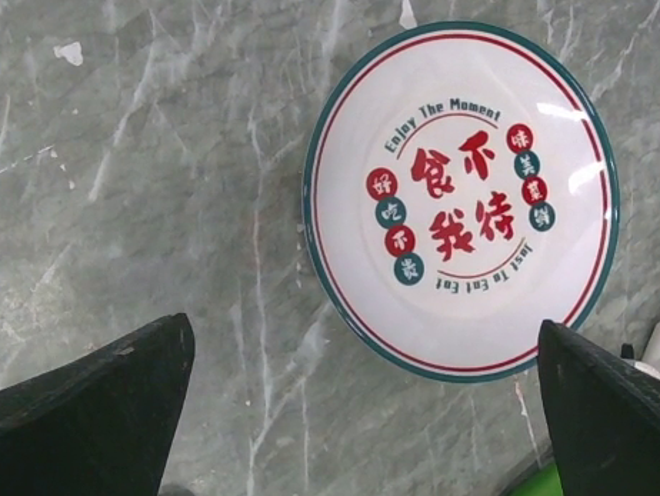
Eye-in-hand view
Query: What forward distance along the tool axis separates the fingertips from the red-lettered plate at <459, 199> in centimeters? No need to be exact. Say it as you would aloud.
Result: seventeen centimetres
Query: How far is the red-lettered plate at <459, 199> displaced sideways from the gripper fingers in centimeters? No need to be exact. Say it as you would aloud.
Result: right: five centimetres
